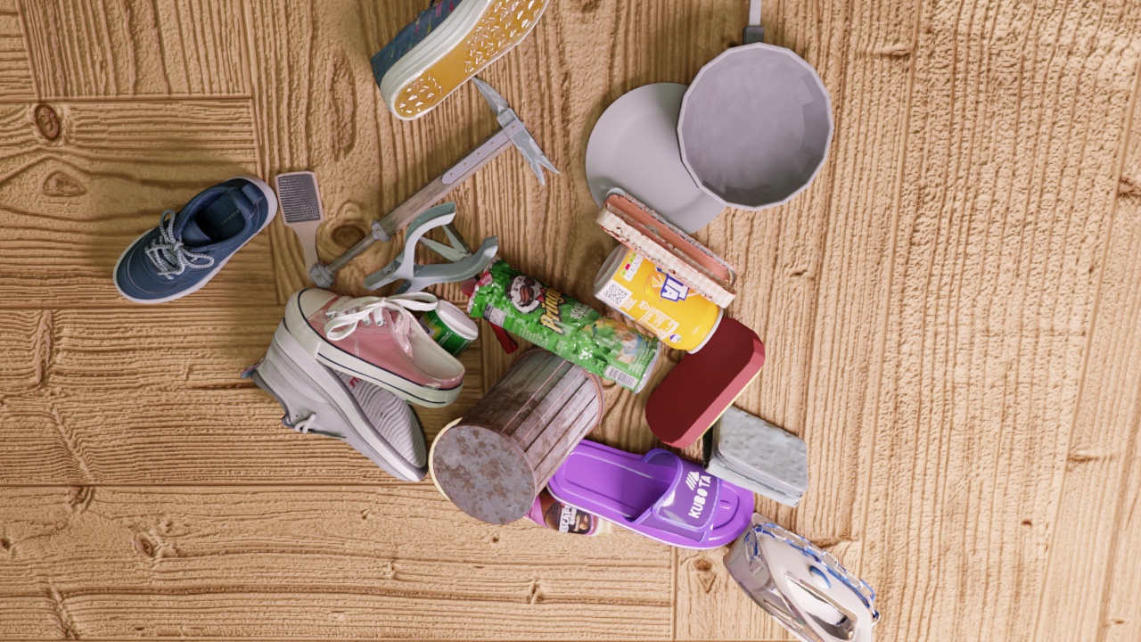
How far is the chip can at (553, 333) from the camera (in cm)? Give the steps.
Opposite edges: (474, 285), (653, 369)
Real size across the line of sight ≈ 22.9 cm
Apparent size = √((653 − 474)² + (369 − 285)²) = 198 px
Focal length ≈ 820 px
Depth = focal length × real size / apparent size = 820 × 22.9 / 198 = 94.8 cm
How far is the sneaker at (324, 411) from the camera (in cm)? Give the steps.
Opposite edges: (257, 362), (427, 474)
Real size across the line of sight ≈ 25.3 cm
Apparent size = √((427 − 257)² + (474 − 362)²) = 204 px
Depth = focal length × real size / apparent size = 820 × 25.3 / 204 = 101.7 cm
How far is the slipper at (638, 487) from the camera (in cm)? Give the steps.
Opposite edges: (567, 458), (743, 531)
Real size across the line of sight ≈ 23.6 cm
Apparent size = √((743 − 567)² + (531 − 458)²) = 191 px
Depth = focal length × real size / apparent size = 820 × 23.6 / 191 = 101.3 cm
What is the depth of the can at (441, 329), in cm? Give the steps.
Opposite edges: (400, 294), (463, 350)
Real size across the line of sight ≈ 10.2 cm
Apparent size = √((463 − 400)² + (350 − 294)²) = 84 px
Depth = focal length × real size / apparent size = 820 × 10.2 / 84 = 99.6 cm
